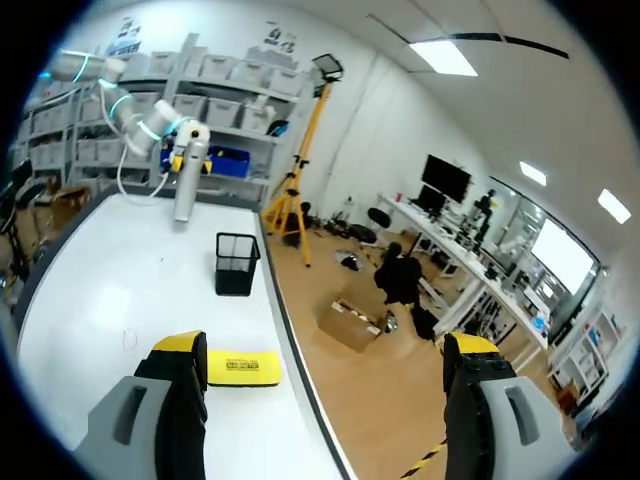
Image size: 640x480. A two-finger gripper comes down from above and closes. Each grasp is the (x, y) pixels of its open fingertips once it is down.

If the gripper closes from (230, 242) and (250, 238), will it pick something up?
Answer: No

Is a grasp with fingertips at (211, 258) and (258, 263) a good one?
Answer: Yes

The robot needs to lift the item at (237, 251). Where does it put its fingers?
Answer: [[212, 255], [258, 262]]

